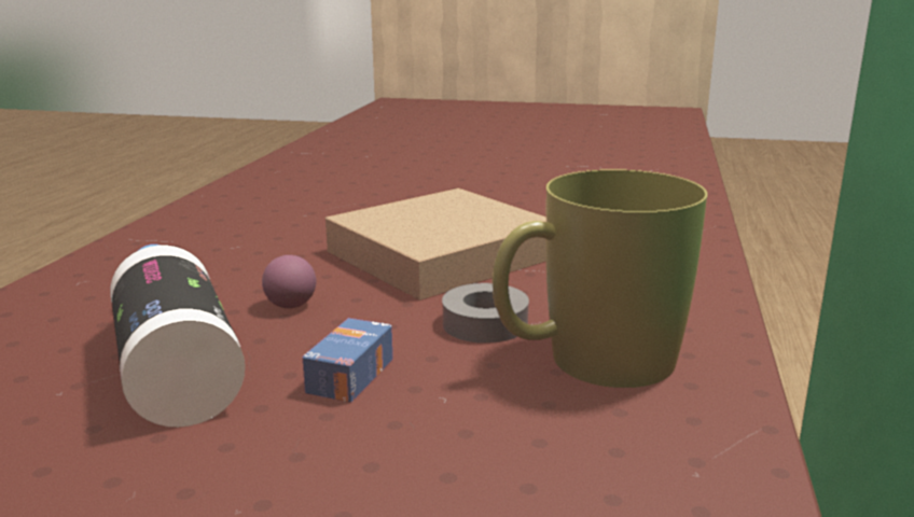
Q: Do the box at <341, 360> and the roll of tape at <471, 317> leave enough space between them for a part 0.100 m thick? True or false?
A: False
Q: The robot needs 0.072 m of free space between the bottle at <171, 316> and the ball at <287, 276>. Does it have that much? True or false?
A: False
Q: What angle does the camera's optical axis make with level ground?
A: 20 degrees
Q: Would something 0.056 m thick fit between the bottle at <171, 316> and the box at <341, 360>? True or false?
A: False
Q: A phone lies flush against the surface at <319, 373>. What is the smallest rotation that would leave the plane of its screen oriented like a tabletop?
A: 90 degrees
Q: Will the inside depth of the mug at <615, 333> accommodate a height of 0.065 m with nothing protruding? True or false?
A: True
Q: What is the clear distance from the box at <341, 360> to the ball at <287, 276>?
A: 0.074 m
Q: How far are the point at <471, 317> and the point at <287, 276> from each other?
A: 0.140 m
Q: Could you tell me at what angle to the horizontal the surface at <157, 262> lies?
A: 2 degrees
